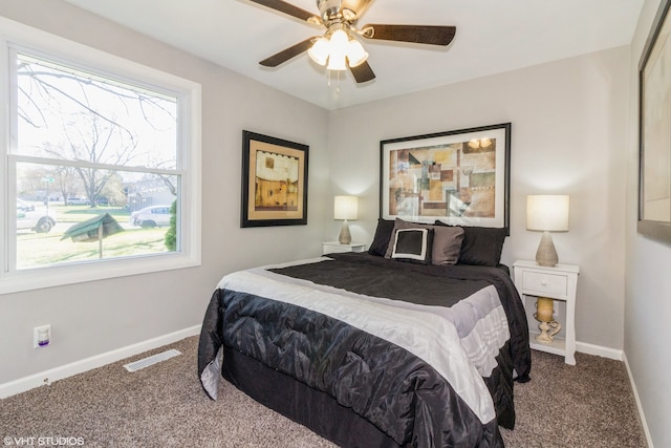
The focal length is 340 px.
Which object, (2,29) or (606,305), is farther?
(606,305)

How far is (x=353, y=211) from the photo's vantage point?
4.01 metres

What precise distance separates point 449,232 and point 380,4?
1.81 meters

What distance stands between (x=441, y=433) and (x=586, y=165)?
260 centimetres

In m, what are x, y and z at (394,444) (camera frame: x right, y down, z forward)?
(0.25, 0.94, 1.45)

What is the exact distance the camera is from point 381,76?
3.37 meters

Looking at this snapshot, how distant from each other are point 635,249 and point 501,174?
1.21 meters

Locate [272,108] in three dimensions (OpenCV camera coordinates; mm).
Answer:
(-697, -1266, 3746)

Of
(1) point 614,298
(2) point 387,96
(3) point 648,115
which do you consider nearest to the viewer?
(3) point 648,115

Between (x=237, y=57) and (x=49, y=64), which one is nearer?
(x=49, y=64)

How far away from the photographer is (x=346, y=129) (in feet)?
14.2

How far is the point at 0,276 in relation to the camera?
6.82ft

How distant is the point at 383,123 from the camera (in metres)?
3.99

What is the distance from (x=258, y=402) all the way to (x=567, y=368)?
2.22m

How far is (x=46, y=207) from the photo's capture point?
231 centimetres

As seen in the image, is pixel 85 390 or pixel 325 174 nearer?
pixel 85 390

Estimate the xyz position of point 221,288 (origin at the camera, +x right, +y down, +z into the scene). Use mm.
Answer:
(-748, 420, 2242)

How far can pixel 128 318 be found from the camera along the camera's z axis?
267 cm

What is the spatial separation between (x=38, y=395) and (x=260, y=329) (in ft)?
4.83

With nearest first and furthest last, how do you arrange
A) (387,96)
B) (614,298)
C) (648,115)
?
1. (648,115)
2. (614,298)
3. (387,96)

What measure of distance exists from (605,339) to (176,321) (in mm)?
3584

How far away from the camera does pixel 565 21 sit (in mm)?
2375

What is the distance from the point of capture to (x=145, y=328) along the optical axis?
2.78 metres
